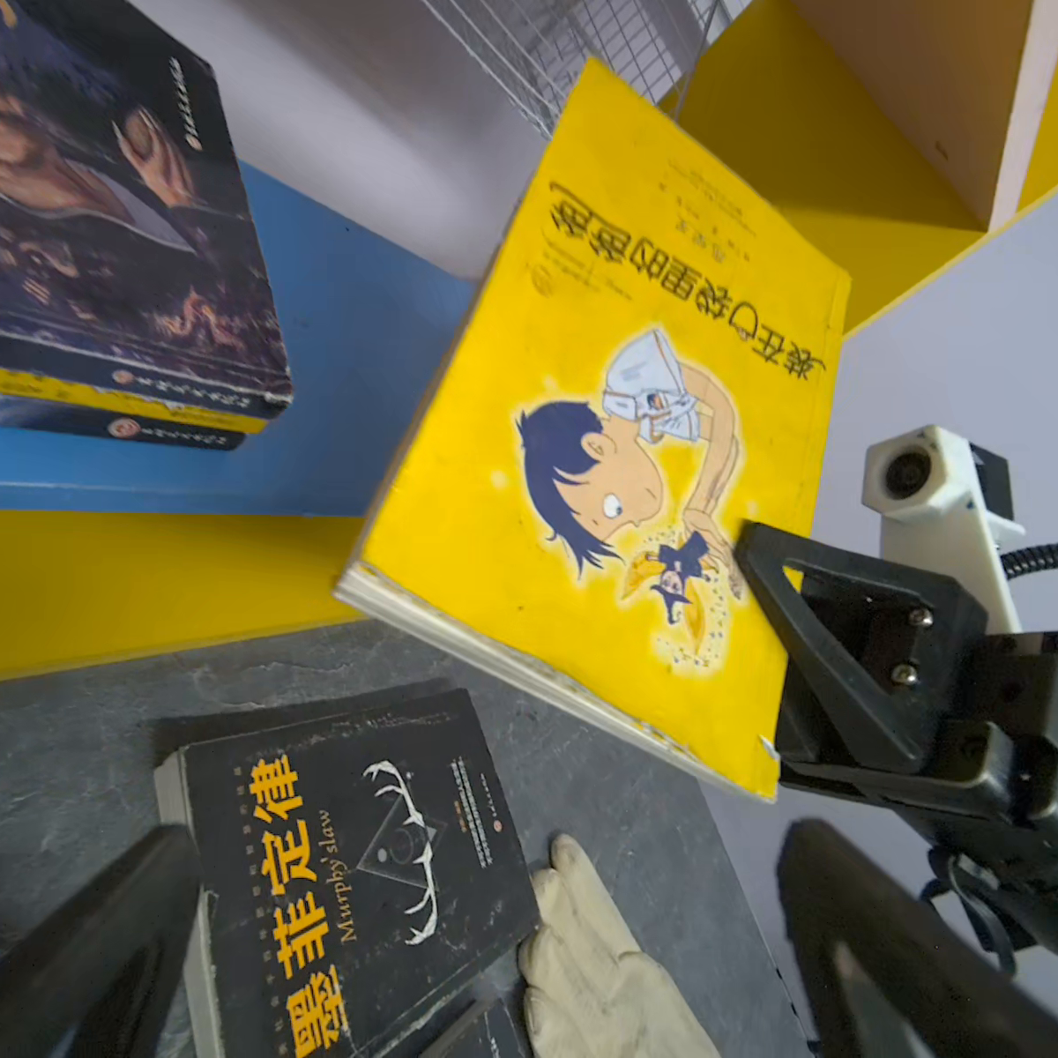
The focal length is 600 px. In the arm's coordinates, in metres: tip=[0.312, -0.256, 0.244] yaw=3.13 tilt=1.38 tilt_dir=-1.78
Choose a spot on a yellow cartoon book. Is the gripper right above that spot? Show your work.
Yellow cartoon book: at (623, 420)
Going straight down, the gripper lands: below the picture
Gap right in the picture ≈ 0.032 m
Gap up in the picture ≈ 0.113 m
Picture right, in the arm's axes = (cos(yaw), sin(yaw)) = (cos(3.13), sin(3.13)) = (-1.000, 0.012)
Picture up, in the arm's axes = (-sin(yaw), cos(yaw)) = (-0.012, -1.000)
Move = gap right * picture right + gap up * picture up = 0.032 * (-1.000, 0.012) + 0.113 * (-0.012, -1.000) = (-0.033, -0.113) m
New position = tip + move = (0.312, -0.256) + (-0.033, -0.113) = (0.279, -0.369) m
Distance to move = sqrt((-0.033)^2 + (-0.113)^2) = 0.118 m
Lined up (within 0.02 m)? 0.118 >= 0.02, so no
